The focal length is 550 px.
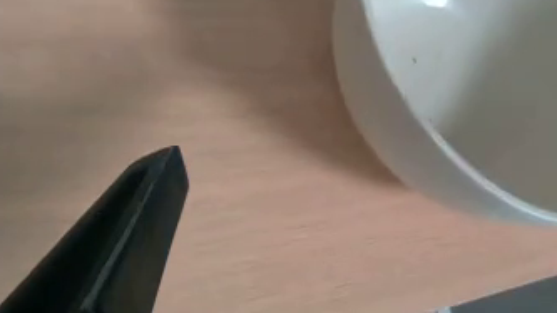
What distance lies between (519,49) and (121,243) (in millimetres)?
210

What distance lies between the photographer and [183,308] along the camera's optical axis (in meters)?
0.19

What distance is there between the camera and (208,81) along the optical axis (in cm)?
22.1

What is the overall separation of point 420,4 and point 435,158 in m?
0.11

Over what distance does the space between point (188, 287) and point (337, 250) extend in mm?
61

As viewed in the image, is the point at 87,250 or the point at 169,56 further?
the point at 169,56

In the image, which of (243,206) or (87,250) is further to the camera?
(243,206)

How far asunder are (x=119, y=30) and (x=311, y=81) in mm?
79

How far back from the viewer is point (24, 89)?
196 millimetres

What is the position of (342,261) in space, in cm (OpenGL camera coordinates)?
(2.6, -4.3, -21.7)

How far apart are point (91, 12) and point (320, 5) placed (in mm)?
98

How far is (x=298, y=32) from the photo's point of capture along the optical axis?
24.4 cm

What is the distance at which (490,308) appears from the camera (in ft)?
2.69

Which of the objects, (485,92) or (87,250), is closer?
(87,250)

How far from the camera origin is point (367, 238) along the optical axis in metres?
0.22

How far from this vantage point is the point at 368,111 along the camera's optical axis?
0.18 m

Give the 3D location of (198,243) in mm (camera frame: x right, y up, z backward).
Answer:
(-28, -31, -198)

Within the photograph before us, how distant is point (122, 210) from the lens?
4.20 inches

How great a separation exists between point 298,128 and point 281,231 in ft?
0.15

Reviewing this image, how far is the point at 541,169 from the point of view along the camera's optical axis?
21.4 centimetres

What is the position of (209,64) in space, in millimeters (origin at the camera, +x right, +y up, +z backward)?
(-26, 37, -224)
